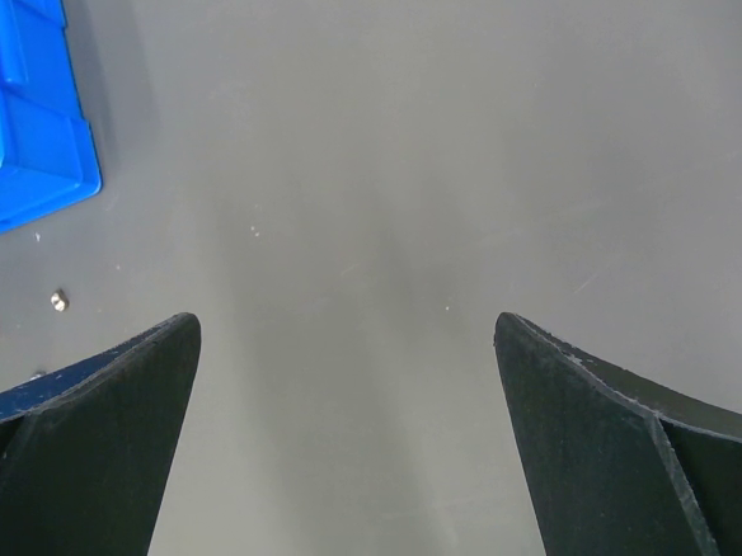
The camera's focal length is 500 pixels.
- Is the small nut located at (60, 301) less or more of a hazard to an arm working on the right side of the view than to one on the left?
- Less
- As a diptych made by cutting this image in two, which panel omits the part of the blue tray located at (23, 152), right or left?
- Right
